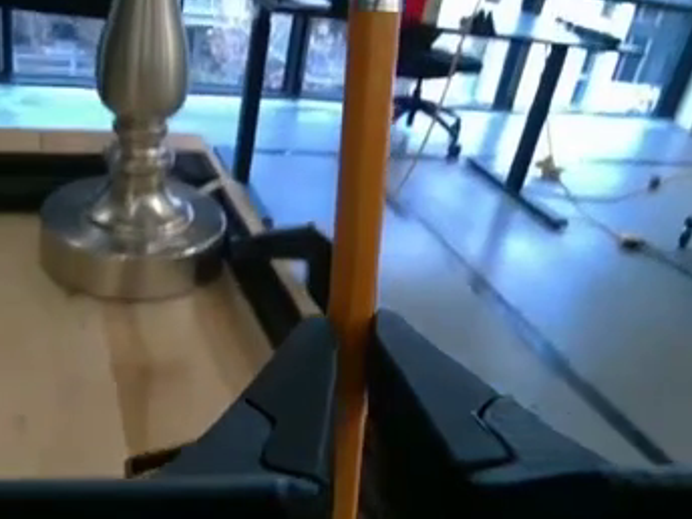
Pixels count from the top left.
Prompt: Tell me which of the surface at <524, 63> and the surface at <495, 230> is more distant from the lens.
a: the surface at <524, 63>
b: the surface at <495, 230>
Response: a

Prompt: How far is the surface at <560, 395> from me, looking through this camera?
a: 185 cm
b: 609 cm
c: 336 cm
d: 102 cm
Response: a

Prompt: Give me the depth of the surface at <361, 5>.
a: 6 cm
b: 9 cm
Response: b

